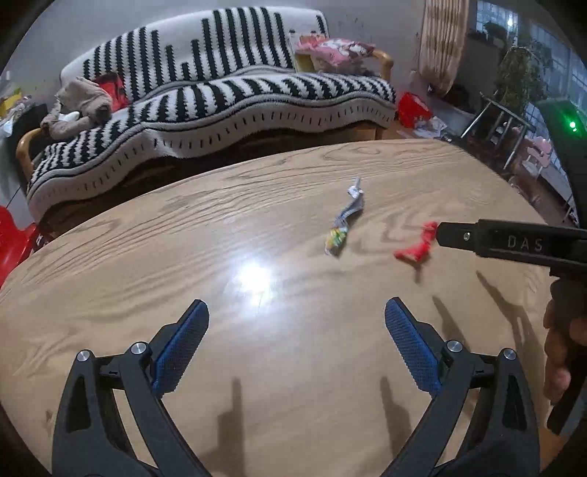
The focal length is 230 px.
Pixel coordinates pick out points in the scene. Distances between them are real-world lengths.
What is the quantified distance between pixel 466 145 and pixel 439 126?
1092 millimetres

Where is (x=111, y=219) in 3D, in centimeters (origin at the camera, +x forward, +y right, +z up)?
(23.7, -25.5, 2.6)

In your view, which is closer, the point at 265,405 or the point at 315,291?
the point at 265,405

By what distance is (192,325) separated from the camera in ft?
0.295

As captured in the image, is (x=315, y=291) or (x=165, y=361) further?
(x=315, y=291)

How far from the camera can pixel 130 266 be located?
18.9 cm

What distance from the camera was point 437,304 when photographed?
16.7 cm

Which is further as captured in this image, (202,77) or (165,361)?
(202,77)

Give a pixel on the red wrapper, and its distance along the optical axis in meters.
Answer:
(416, 248), 0.206 meters

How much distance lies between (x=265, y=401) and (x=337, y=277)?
11.7 cm

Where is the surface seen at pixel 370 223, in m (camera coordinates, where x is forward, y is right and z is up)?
(0.235, 0.082, 0.015)

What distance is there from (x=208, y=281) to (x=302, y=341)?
0.310ft

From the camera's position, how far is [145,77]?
702 millimetres

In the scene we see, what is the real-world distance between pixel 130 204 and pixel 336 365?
320 millimetres

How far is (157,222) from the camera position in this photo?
231 mm

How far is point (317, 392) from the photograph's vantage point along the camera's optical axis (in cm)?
12.6

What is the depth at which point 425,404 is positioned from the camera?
0.362ft

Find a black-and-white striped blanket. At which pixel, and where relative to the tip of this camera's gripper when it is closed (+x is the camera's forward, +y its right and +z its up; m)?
(228,95), offset (0.471, -0.215, 0.494)

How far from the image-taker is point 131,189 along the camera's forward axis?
58.9 centimetres
